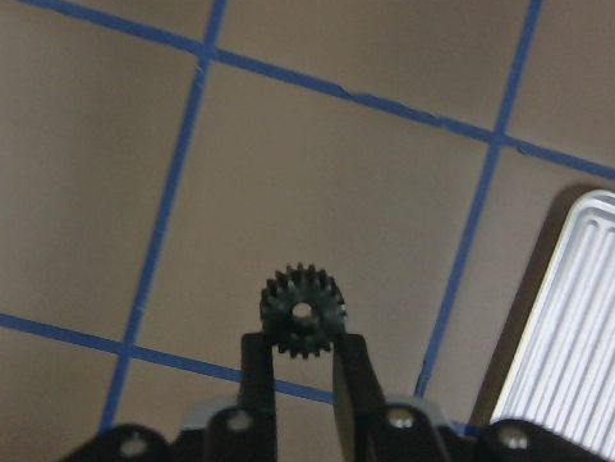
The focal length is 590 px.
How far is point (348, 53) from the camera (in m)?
0.459
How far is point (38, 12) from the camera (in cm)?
43.8
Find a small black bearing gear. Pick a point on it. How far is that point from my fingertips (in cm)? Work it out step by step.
Where the fingertips would meet: at (301, 371), depth ≈ 16.0 cm
Small black bearing gear: at (302, 303), depth ≈ 15.4 cm
Forward = object depth - fingertip depth = 15.4 - 16.0 = -0.6 cm
Right of the fingertips ≈ 0.0 cm
Down from the fingertips ≈ -2.0 cm
Distance = √(forward² + right² + down²) = √((-0.6)² + 0.0² + (-2.0)²) = 2.1 cm
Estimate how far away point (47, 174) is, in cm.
45.1
